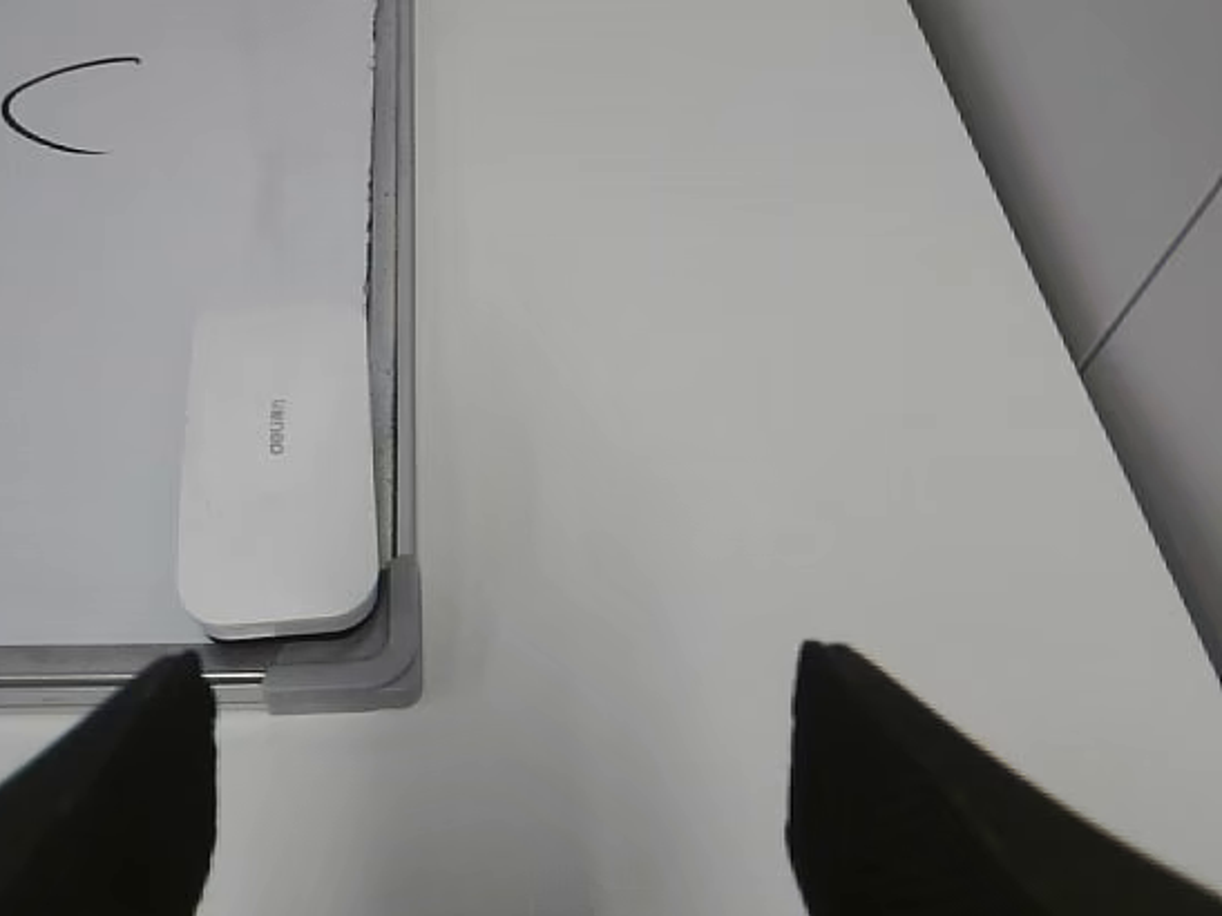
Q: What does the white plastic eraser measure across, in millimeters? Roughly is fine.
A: 61 mm
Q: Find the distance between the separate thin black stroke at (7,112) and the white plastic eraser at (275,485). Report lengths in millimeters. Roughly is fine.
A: 253 mm
